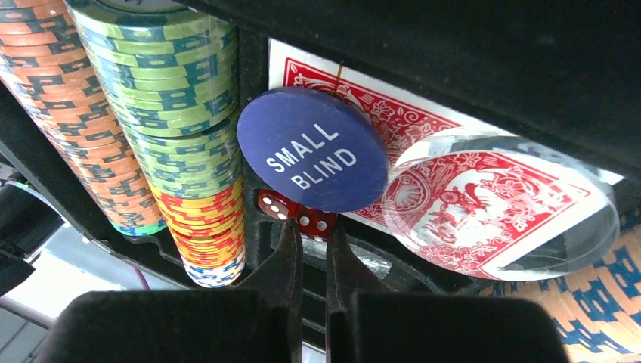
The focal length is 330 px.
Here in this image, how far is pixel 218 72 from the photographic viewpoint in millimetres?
85

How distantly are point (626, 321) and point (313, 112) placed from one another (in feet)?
0.314

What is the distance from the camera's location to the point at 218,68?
0.084 meters

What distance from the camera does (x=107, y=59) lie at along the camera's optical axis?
7.5cm

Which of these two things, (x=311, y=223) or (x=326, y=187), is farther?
(x=311, y=223)

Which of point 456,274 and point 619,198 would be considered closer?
point 619,198

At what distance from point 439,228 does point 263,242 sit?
0.371 feet

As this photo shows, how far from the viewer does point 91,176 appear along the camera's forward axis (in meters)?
0.139

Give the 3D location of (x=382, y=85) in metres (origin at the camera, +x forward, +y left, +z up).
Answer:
(0.079, -0.015, 0.024)

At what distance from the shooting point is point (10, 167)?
0.321 m

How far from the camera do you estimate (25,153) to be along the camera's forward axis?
0.147 meters

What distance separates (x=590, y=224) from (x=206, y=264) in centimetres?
16.7

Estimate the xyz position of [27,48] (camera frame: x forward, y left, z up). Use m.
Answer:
(0.089, 0.081, 0.037)

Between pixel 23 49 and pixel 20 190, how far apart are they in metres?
0.312

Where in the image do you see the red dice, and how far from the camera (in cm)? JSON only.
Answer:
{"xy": [295, 214], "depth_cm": 14.2}

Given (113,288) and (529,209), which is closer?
(529,209)

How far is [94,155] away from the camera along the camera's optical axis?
0.129 metres

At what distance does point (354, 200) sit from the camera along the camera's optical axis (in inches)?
4.13
